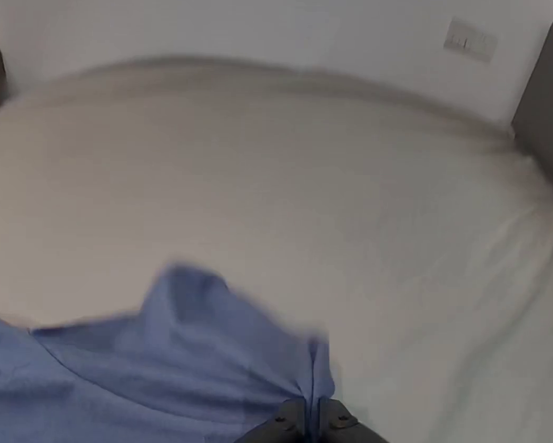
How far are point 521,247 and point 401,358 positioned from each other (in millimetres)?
321

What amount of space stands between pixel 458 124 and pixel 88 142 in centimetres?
92.5

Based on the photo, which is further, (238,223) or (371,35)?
(371,35)

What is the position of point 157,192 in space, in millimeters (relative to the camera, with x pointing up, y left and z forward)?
(45, 168, 407)

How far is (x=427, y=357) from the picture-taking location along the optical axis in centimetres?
24.2

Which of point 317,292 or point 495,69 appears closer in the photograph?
point 317,292

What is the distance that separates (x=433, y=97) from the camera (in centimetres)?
90.7

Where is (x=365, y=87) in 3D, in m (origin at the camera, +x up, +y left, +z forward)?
(0.418, -0.258, 0.842)

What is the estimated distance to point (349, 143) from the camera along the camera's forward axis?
54.1cm

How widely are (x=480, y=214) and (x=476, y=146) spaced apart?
33.2 cm

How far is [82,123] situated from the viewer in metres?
0.61

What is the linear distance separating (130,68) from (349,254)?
3.461ft

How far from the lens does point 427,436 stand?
18.4cm

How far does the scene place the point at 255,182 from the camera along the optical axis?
0.43 m

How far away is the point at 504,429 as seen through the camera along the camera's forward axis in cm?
17.8

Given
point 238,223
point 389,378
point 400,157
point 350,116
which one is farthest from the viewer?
point 350,116

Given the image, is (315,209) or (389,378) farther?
(315,209)

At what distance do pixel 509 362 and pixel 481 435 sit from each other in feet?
0.32

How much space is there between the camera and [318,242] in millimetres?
348

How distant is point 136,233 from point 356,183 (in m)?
0.32

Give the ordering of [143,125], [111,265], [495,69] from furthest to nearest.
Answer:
[495,69]
[143,125]
[111,265]

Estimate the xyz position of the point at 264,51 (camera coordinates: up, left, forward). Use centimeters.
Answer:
(58.0, 5.5, 93.3)

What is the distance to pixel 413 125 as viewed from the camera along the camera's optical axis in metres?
0.66
